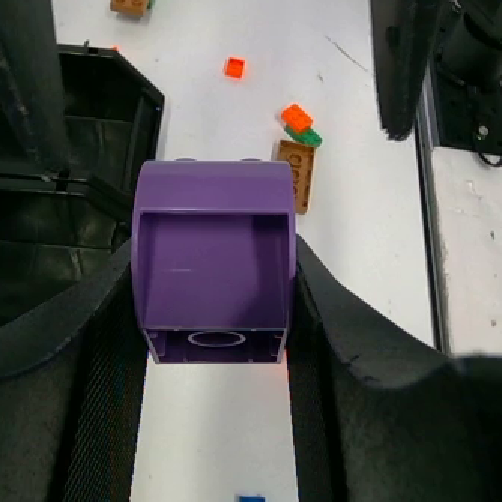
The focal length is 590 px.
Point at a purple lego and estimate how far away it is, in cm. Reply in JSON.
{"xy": [212, 224], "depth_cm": 12.0}
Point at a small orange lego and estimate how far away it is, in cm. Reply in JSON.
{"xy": [293, 117], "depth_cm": 51.5}
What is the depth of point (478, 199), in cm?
51.6
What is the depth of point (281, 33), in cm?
59.3
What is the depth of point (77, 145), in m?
0.488
